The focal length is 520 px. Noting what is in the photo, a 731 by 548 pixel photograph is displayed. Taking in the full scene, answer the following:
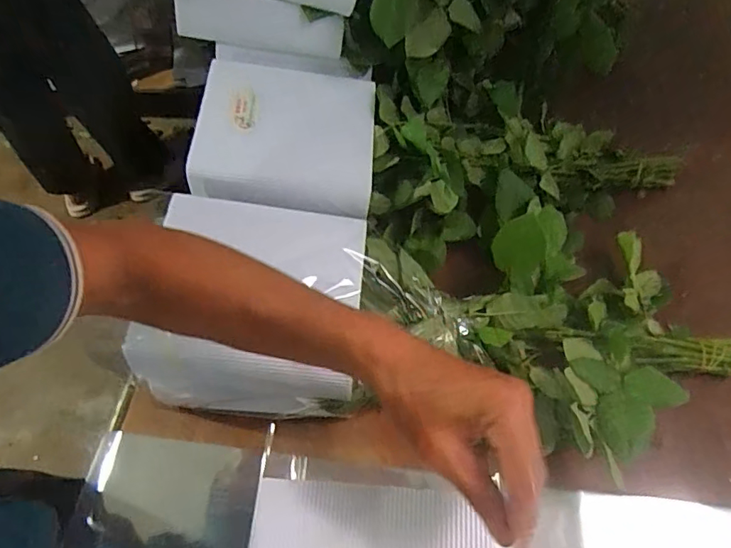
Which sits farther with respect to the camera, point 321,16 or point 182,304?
point 321,16

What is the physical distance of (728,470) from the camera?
0.537 meters

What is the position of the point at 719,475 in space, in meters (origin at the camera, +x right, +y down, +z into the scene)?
(0.364, 0.208, 0.535)

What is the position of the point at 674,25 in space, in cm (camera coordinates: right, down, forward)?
(57.4, -46.2, 96.6)

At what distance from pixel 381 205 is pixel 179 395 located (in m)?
0.303

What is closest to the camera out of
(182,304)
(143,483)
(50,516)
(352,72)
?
(182,304)

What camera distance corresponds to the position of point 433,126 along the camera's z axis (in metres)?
0.658

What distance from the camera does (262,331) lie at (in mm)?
356

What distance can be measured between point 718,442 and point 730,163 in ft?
1.348

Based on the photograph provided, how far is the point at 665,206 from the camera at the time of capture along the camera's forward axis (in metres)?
0.698

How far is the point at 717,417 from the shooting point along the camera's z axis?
1.873 feet

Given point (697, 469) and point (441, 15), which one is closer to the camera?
point (697, 469)

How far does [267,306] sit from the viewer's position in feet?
1.132

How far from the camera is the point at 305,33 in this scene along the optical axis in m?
0.651

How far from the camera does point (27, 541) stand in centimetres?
49.9

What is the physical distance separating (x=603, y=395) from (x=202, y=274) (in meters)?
0.382

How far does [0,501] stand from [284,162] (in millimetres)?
444

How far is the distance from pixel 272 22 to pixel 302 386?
17.49 inches

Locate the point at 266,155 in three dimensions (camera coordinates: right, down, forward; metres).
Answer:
(-0.115, -0.139, 0.606)

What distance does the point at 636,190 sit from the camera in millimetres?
703

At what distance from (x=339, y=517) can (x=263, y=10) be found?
0.561m

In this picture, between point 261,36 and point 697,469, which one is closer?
point 697,469

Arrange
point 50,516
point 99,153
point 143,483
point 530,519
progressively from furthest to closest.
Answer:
point 99,153
point 143,483
point 50,516
point 530,519
